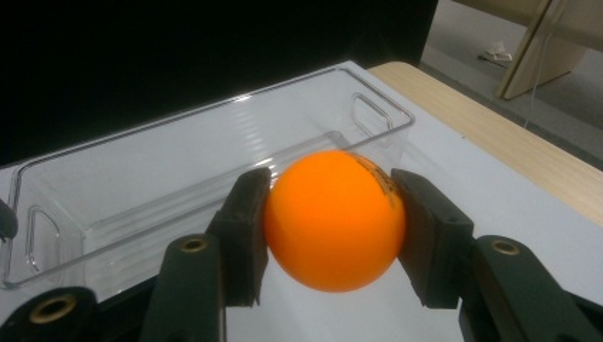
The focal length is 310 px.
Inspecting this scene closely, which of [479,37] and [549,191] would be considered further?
[479,37]

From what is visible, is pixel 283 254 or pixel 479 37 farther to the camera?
pixel 479 37

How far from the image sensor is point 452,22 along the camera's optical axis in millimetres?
2243

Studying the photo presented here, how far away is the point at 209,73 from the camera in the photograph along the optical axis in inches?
44.32

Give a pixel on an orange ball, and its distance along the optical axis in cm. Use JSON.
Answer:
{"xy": [334, 217], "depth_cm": 6.5}

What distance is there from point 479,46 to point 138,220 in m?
2.29

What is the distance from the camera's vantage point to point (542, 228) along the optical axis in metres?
0.24

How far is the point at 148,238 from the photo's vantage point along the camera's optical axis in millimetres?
167

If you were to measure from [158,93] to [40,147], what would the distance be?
427 millimetres

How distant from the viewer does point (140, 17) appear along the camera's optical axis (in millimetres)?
893

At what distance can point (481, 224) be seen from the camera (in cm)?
24.8

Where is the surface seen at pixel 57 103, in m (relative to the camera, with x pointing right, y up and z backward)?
(-0.755, 0.209, -0.952)

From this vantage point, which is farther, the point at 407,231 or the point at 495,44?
the point at 495,44

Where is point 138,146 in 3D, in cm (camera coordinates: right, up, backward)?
(-12.1, 1.8, -23.0)

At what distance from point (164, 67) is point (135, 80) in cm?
10.0

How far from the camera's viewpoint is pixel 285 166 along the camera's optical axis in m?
0.29

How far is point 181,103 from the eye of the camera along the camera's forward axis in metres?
1.15

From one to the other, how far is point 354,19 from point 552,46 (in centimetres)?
95.2
